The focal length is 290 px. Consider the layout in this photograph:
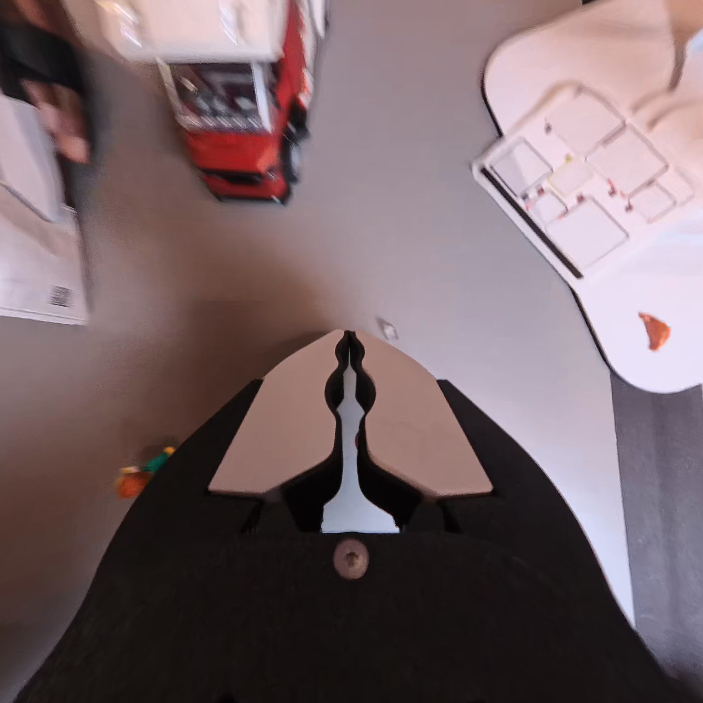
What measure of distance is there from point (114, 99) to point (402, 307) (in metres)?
0.245

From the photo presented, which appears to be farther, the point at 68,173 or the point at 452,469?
the point at 68,173

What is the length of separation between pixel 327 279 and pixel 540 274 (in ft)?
0.419

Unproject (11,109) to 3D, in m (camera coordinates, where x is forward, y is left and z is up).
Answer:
(0.142, 0.164, 0.117)

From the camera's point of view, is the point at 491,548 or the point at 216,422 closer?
the point at 491,548

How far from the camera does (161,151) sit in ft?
0.652

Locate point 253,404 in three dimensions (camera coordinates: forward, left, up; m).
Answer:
(0.086, 0.028, -0.015)

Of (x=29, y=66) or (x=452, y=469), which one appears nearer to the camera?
(x=452, y=469)

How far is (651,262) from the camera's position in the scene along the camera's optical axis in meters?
0.166

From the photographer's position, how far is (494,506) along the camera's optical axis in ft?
0.200

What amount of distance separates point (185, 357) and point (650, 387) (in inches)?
10.77

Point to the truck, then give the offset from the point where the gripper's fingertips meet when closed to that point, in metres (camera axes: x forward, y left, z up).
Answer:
(243, 133), offset (0.007, 0.055, 0.104)

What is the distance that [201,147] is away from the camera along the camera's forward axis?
0.154m

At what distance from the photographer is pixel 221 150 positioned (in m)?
0.153

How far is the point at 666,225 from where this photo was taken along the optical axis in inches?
6.24

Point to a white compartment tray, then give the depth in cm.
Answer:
[570, 190], 17.0 cm

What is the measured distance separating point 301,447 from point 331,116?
0.212 m

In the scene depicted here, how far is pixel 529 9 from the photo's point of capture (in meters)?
0.185

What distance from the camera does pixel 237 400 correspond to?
88 millimetres
